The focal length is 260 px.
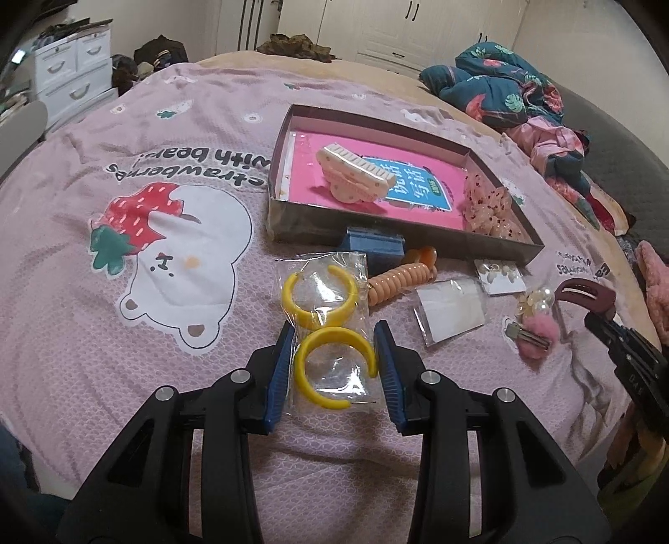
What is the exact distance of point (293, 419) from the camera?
0.113m

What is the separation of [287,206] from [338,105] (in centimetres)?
36.2

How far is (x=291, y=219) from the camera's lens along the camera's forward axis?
178 millimetres

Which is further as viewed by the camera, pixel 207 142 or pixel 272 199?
pixel 207 142

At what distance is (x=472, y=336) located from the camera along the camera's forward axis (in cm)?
17.1

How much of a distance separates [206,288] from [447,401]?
0.144m

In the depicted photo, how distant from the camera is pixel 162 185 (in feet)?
0.660

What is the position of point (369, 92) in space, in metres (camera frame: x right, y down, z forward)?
(0.088, -0.436, 0.534)

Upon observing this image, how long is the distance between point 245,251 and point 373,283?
93 millimetres

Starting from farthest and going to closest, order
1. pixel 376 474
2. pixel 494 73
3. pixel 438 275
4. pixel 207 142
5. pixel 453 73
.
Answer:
pixel 453 73, pixel 494 73, pixel 207 142, pixel 438 275, pixel 376 474

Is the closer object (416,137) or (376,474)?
(376,474)

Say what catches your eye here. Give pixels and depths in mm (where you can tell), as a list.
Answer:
- clear packet [452,309]
- pink pompom clip [537,334]: 159 mm
- earring card [499,274]: 222 mm
- orange coil hair tie [401,280]
- peach scrunchie [489,209]: 254 mm
- brown box [292,226]: 183 mm

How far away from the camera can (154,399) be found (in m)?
0.057

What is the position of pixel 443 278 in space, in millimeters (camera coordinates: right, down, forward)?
(94, 10, 206)

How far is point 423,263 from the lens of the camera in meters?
0.194

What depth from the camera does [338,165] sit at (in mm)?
221

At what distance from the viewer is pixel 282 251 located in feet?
0.616

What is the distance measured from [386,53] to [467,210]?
258.2 cm
